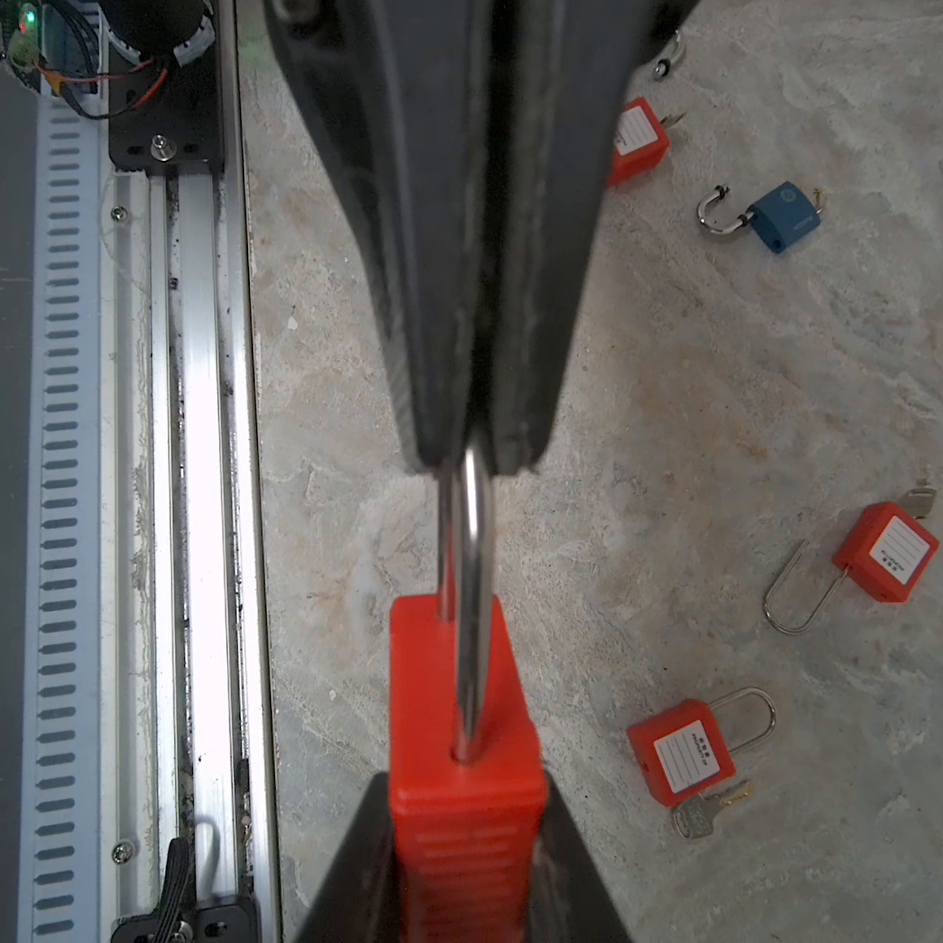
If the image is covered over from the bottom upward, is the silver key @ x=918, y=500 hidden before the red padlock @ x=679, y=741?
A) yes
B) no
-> B) no
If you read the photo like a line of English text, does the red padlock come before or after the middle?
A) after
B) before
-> A) after
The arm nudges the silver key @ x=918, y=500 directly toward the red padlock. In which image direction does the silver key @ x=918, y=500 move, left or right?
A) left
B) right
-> A) left
